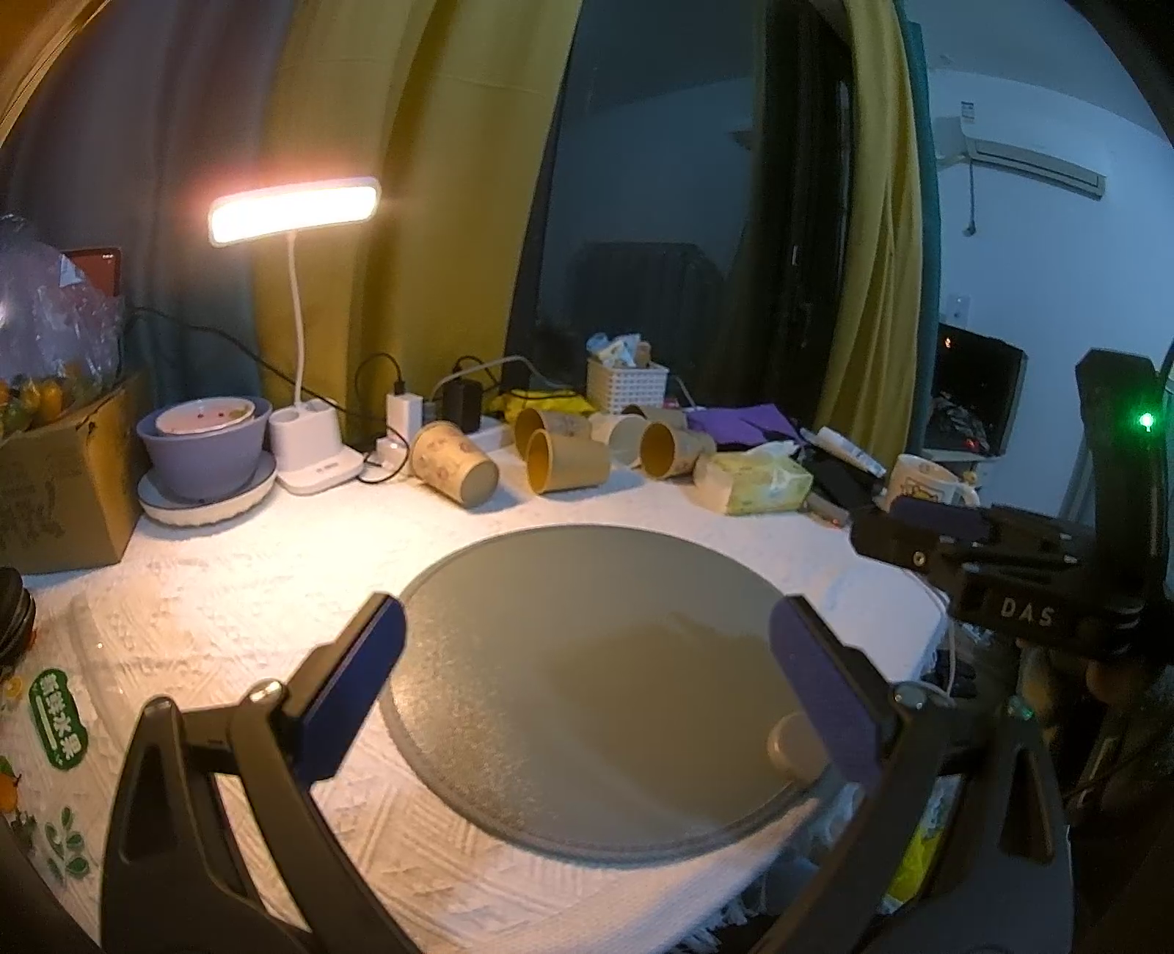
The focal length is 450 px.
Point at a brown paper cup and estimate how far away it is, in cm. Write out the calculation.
Position in the image: (446, 459)
Opposite edges: (433, 487), (473, 444)
Size in pixels = √((473 - 433)² + (487 - 444)²) = 59 px
Physical size ≈ 6.1 cm
Depth = focal length × physical size / size in pixels = 450 × 6.1 / 59 = 46.5 cm
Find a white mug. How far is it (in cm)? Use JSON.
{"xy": [919, 478], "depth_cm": 45.9}
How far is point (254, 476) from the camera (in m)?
0.388
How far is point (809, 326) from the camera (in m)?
1.085
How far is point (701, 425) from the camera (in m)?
0.685
